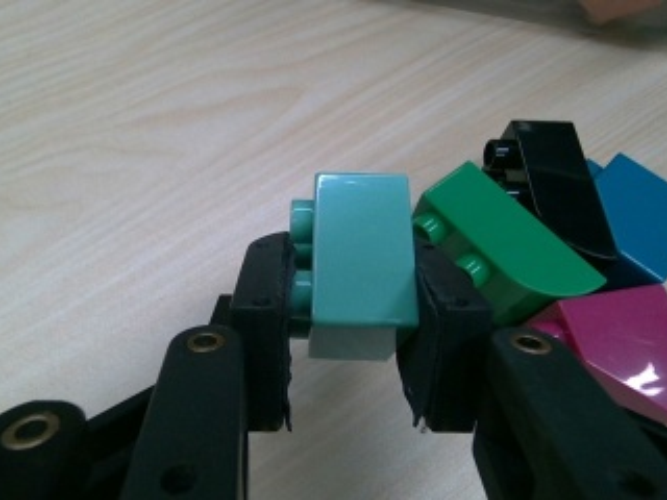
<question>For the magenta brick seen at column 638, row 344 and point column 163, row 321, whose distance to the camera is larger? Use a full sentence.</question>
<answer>Of the magenta brick seen at column 638, row 344 and point column 163, row 321, the camera is farther from point column 163, row 321.</answer>
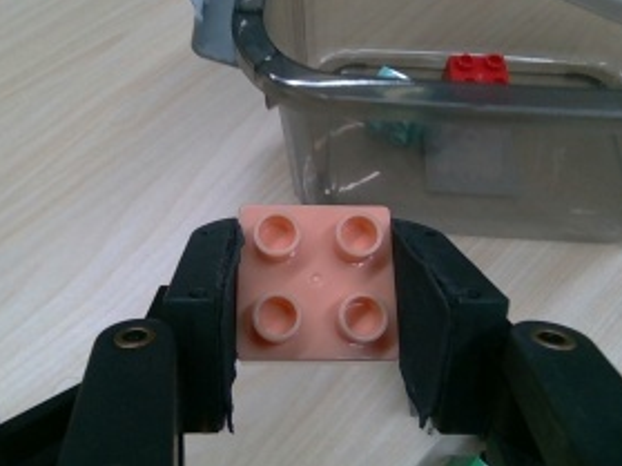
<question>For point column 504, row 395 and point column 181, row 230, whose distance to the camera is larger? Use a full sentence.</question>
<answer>Of point column 504, row 395 and point column 181, row 230, the camera is farther from point column 181, row 230.</answer>
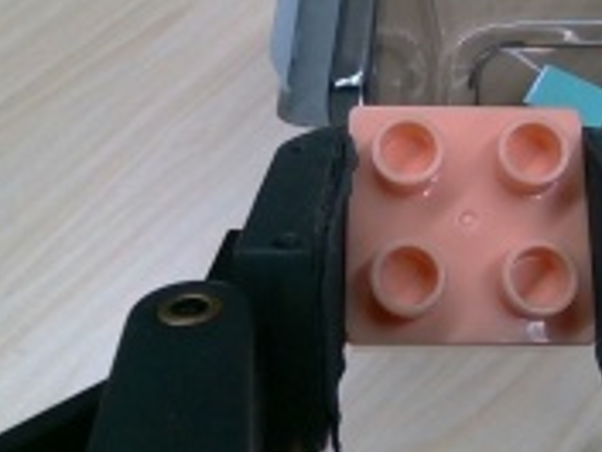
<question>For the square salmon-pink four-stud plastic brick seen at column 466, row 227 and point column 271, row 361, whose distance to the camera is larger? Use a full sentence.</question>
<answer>Of the square salmon-pink four-stud plastic brick seen at column 466, row 227 and point column 271, row 361, the camera is farther from the square salmon-pink four-stud plastic brick seen at column 466, row 227.</answer>
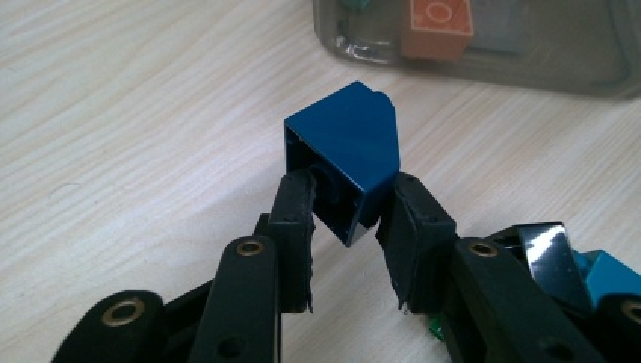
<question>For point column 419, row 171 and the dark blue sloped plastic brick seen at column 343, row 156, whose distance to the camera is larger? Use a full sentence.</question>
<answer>Of point column 419, row 171 and the dark blue sloped plastic brick seen at column 343, row 156, the camera is farther from point column 419, row 171.</answer>
